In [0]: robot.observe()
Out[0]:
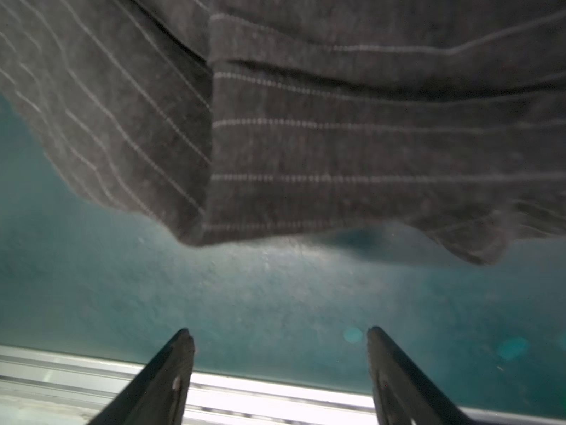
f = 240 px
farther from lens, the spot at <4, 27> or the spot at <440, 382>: spot at <440, 382>
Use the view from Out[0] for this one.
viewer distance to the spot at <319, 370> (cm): 16.5
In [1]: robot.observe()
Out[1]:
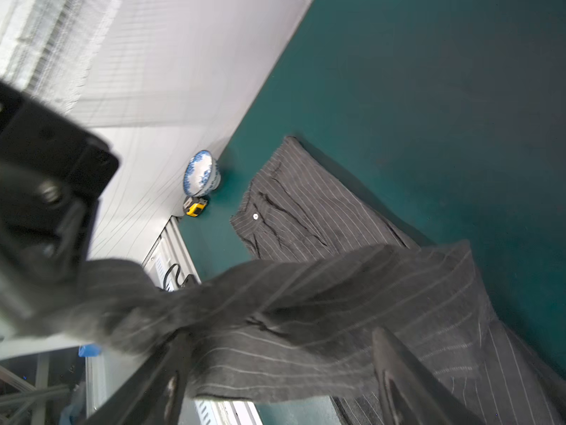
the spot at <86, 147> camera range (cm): 11.8
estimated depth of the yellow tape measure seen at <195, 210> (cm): 62.4
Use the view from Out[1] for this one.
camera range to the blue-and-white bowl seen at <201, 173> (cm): 60.1
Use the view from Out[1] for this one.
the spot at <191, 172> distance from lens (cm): 62.8
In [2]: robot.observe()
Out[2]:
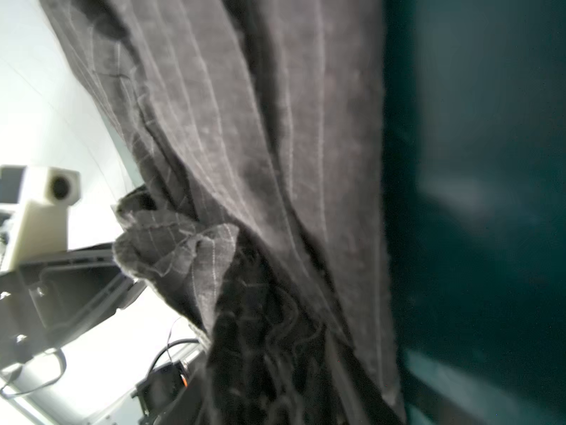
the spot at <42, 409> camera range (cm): 60.4
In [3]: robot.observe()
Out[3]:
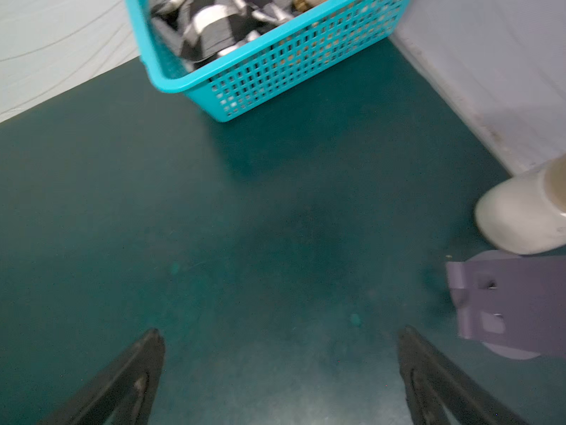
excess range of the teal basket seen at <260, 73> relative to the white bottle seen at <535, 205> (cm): 10.0
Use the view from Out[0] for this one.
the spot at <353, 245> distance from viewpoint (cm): 12.1
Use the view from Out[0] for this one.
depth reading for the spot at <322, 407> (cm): 17.9
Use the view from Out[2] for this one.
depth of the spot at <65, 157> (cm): 48.5
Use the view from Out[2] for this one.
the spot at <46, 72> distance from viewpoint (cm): 43.3
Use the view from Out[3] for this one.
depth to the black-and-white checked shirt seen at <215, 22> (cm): 26.6
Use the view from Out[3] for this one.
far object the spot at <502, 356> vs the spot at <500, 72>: spot at <500, 72>
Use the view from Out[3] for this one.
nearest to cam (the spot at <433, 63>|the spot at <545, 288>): spot at <545, 288>
